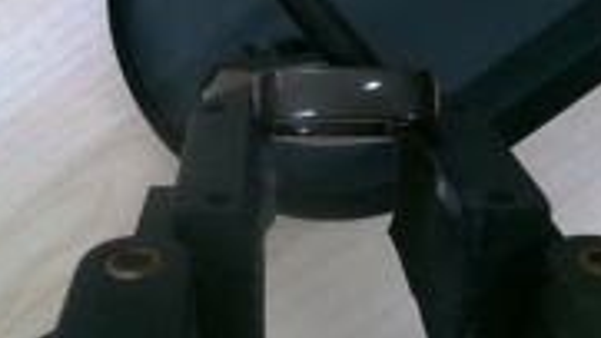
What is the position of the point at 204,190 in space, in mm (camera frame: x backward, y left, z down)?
(-79, 11, 2)

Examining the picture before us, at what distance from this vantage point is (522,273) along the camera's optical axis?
0.262ft

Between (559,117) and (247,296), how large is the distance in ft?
0.755

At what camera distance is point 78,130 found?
260 millimetres

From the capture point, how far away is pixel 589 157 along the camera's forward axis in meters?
0.286

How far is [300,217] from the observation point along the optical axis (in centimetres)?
25.8

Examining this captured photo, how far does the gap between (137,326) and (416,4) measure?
0.721 feet

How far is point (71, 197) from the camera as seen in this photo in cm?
26.6

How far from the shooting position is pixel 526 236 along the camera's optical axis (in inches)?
3.09

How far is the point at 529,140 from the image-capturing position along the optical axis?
0.925ft

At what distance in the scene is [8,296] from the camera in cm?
27.3

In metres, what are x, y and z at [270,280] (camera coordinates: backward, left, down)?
(-0.283, 0.012, 0.042)

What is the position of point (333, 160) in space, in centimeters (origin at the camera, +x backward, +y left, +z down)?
(-26.9, -1.2, -0.4)

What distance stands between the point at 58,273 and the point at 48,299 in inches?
0.45

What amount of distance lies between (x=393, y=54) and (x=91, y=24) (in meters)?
0.110

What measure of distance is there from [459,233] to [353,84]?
2.6 centimetres

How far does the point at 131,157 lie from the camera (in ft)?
0.868
